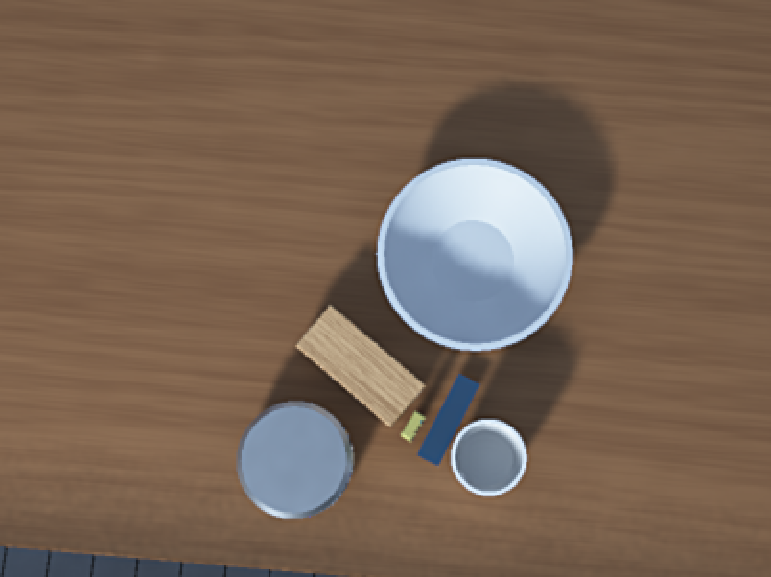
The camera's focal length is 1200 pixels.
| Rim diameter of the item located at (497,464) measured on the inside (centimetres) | 5 |
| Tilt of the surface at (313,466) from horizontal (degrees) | 0 |
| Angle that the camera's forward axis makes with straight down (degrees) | 9 |
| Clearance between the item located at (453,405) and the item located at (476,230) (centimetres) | 3 |
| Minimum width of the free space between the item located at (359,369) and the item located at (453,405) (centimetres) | 2 |
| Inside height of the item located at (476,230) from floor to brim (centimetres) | 3 |
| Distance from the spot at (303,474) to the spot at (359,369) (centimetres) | 9 |
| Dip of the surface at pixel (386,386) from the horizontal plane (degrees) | 0 |
